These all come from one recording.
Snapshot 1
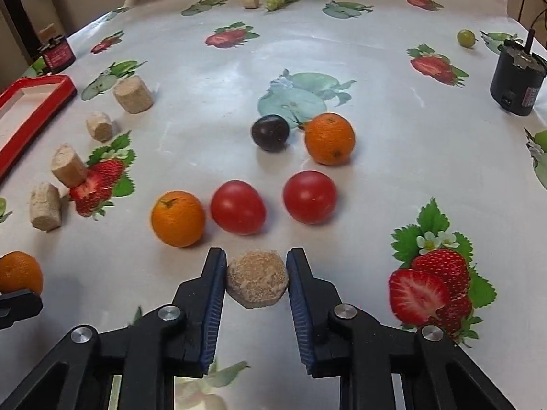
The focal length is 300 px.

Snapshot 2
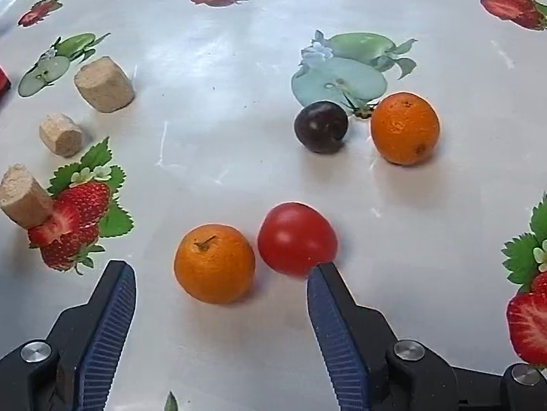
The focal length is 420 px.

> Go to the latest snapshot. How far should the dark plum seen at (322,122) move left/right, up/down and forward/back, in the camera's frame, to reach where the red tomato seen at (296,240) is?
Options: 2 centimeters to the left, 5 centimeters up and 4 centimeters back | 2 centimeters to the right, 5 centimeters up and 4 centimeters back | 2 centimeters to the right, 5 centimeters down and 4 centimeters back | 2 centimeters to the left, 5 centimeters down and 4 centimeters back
2 centimeters to the left, 5 centimeters down and 4 centimeters back
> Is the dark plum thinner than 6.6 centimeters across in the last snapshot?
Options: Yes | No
Yes
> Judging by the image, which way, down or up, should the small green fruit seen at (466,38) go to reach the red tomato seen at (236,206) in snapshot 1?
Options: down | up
down
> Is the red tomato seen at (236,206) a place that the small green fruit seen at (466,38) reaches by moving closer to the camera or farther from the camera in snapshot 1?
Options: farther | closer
closer
